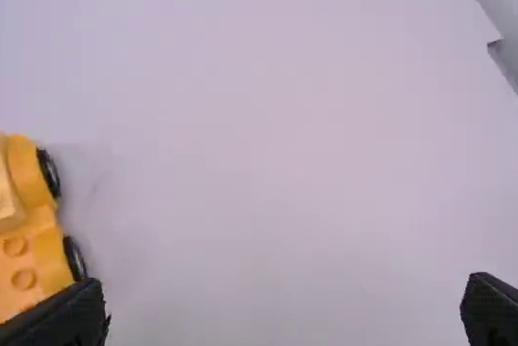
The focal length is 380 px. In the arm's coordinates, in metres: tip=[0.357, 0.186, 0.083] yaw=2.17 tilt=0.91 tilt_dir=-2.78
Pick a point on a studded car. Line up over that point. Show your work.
Studded car: at (17, 260)
Where the gripper would land: (220, 312)
Gap right in the picture ≈ -0.094 m
Gap up in the picture ≈ 0.020 m
Picture right, in the arm's axes = (cos(yaw), sin(yaw)) = (cos(2.17), sin(2.17)) = (-0.564, 0.826)
Picture up, in the arm's axes = (-sin(yaw), cos(yaw)) = (-0.826, -0.564)
Move = gap right × picture right + gap up × picture up = -0.094 × (-0.564, 0.826) + 0.020 × (-0.826, -0.564) = (0.036, -0.089) m
Target = tip + move = (0.357, 0.186) + (0.036, -0.089) = (0.393, 0.097) m
Length of the move = √(0.036² + (-0.089)²) = 0.096 m
Already lined up (within 0.02 m)? 0.096 ≥ 0.02, so no
